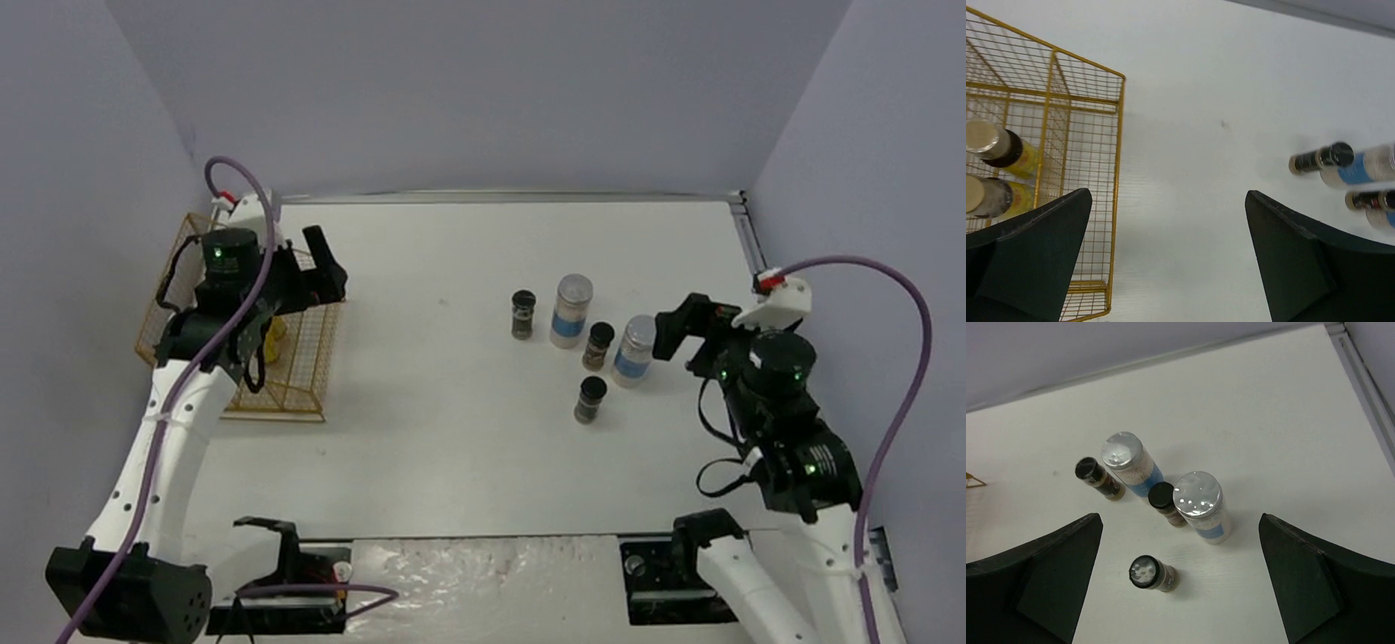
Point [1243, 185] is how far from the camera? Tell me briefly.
Measured from the camera, point [1243, 185] is 452 mm away.

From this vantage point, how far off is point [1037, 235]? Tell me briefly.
Seen from the camera, point [1037, 235] lies at a depth of 94 mm.

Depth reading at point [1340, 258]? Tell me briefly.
Point [1340, 258] is at a depth of 64 mm.

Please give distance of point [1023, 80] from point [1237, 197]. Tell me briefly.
The Euclidean distance from point [1023, 80] to point [1237, 197] measures 380 mm.

